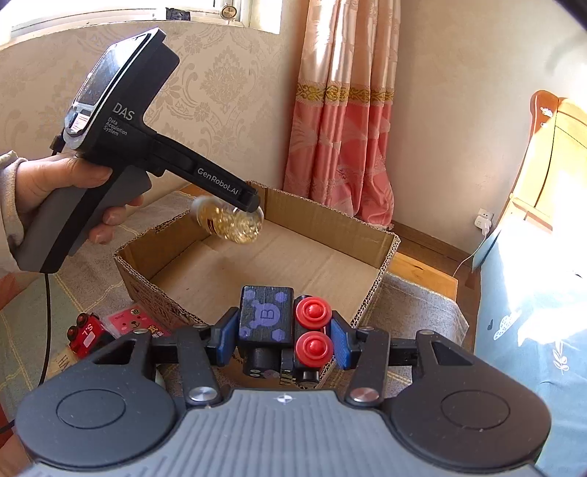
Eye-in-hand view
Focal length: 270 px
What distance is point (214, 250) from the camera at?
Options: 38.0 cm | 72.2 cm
38.0 cm
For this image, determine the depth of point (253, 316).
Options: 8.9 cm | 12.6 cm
12.6 cm
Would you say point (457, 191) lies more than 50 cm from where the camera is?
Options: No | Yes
Yes
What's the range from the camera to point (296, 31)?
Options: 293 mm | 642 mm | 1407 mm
642 mm
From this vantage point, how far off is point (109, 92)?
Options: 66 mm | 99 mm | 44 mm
99 mm
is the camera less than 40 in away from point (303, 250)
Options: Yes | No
Yes
